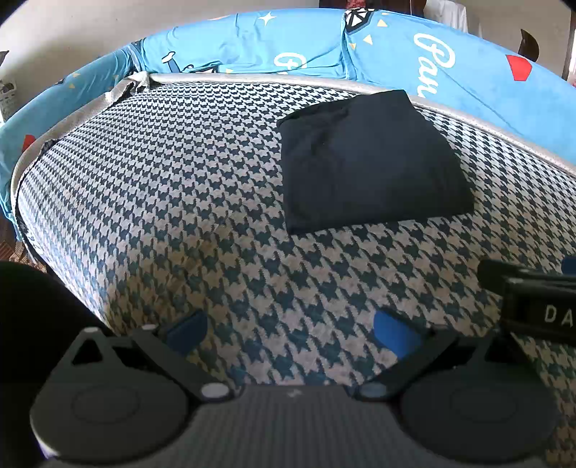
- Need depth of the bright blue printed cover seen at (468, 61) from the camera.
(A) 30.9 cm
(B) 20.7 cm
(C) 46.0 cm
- A
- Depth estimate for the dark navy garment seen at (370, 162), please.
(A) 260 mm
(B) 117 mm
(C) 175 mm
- A
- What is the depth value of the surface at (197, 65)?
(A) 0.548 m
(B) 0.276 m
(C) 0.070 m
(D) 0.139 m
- A
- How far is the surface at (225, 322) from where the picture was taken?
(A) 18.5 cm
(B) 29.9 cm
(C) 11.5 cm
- A
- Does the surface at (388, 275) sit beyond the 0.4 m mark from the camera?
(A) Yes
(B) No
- B
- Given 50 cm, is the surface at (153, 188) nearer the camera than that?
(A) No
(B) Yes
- B
